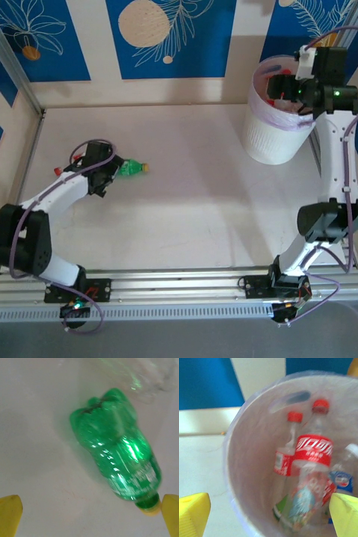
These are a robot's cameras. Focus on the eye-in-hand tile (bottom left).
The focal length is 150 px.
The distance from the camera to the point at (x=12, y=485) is 0.139 metres.
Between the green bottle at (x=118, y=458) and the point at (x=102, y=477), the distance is 0.066 metres.
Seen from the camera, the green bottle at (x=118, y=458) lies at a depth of 0.130 metres.
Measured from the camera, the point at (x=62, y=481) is 0.164 metres away.
